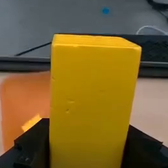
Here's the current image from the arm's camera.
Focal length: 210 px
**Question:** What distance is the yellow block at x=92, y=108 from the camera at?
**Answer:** Somewhere near 0.07 metres.

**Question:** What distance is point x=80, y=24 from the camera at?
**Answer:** Somewhere near 1.35 metres.

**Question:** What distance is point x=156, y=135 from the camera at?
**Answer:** Somewhere near 0.32 metres.

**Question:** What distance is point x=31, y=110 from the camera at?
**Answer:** Somewhere near 0.30 metres.

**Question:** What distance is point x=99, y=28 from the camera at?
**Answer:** Somewhere near 1.36 metres.

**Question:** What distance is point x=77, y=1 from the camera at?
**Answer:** Somewhere near 1.41 metres.

